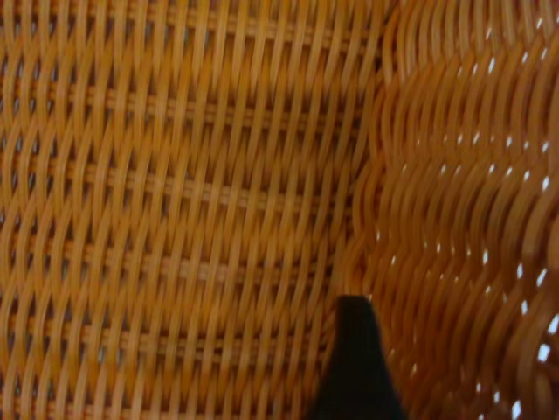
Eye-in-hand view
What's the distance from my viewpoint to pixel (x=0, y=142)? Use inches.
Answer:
7.7
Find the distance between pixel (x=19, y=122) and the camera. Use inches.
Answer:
7.7
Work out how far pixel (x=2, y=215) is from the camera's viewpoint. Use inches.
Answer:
7.8
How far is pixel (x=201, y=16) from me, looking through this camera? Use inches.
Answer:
7.6
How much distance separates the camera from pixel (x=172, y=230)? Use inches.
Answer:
7.9
